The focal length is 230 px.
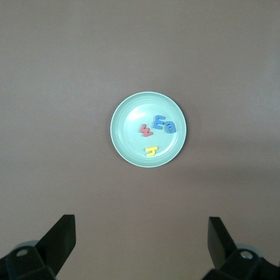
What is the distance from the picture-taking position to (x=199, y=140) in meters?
0.611

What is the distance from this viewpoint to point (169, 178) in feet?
2.068

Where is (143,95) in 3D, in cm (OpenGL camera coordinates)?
(1.1, 11.6, -59.7)

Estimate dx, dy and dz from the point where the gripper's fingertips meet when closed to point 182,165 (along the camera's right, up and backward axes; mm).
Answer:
(118, -8, -459)

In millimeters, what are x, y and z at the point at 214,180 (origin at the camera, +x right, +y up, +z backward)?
(209, -114, -619)

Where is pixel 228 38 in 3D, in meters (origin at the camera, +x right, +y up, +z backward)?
(0.233, 0.265, -0.575)

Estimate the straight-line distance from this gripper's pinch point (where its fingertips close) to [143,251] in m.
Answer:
0.564

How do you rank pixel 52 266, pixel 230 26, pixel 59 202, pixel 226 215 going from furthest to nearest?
pixel 59 202, pixel 226 215, pixel 230 26, pixel 52 266

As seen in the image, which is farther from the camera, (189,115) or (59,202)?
(59,202)

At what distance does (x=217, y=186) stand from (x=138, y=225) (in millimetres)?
254

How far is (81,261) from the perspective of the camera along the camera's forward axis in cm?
68.4

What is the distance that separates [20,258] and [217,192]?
0.593 m

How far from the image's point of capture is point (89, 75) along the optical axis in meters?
0.621

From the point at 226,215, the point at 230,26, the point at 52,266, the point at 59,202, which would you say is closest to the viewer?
the point at 52,266

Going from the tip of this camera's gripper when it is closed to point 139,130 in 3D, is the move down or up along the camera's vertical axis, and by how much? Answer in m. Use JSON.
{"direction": "up", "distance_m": 0.090}

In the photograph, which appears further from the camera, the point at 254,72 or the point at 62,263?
the point at 254,72

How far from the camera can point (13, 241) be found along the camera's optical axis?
0.696 meters

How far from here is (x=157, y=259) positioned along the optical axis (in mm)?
661

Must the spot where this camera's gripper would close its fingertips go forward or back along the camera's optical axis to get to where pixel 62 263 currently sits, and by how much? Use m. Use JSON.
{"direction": "back", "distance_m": 0.029}

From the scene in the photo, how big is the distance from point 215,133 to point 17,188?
0.587 m

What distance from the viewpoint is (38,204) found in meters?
0.676

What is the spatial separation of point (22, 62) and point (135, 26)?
32.0 cm

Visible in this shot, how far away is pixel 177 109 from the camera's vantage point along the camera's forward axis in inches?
23.11

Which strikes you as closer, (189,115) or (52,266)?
(52,266)

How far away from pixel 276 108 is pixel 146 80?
1.180 feet

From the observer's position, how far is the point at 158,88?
23.88 inches

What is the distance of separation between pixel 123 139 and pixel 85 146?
111 millimetres
